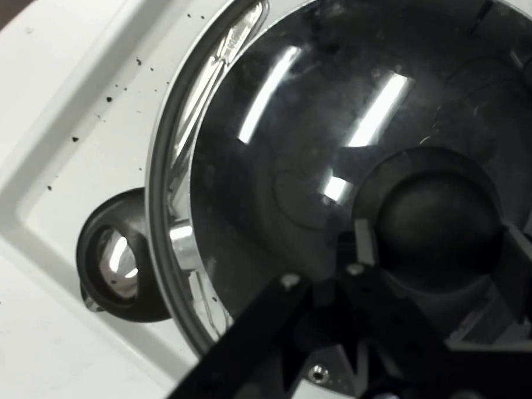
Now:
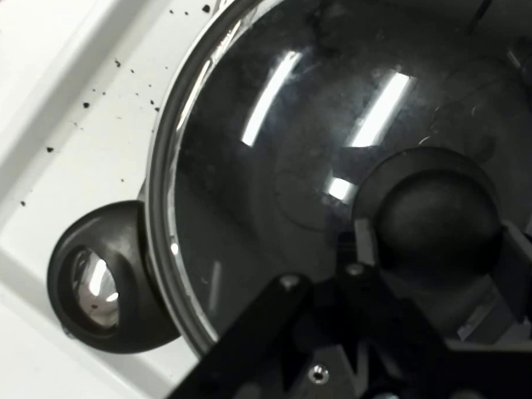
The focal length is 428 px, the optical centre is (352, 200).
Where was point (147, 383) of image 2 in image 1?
[158, 354]
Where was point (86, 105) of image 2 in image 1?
[108, 100]
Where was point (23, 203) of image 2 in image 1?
[49, 188]
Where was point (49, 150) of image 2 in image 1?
[75, 139]
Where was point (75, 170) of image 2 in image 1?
[98, 158]
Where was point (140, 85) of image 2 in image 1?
[158, 82]
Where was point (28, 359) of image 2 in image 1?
[51, 330]
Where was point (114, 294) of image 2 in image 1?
[133, 270]
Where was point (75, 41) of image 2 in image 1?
[101, 40]
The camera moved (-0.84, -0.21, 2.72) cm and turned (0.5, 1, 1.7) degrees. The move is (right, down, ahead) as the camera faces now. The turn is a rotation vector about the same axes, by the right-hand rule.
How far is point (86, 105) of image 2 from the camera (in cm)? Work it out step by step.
In image 1: (108, 100)
Lens distortion: small
Without the rotation = (108, 100) rotated by (-0.5, -1, -1.7) degrees = (96, 110)
Shift in x = 96 - 86 = 10 px
Pixels from centre = 96 - 352 = -256 px
Depth = (focal length * move right - pixels from centre * move ahead) / shift = (428 * (-0.84) - (-256) * 2.72) / 10 = (-359.52 - (-696.32)) / 10 = 336.8 / 10 = 33.7 cm
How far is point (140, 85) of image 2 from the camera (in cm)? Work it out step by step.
In image 1: (158, 82)
Lens distortion: small
Without the rotation = (158, 82) rotated by (-0.5, -1, -1.7) degrees = (146, 91)
Shift in x = 146 - 140 = 6 px, too small to triangulate
Depth: about 33.1 cm
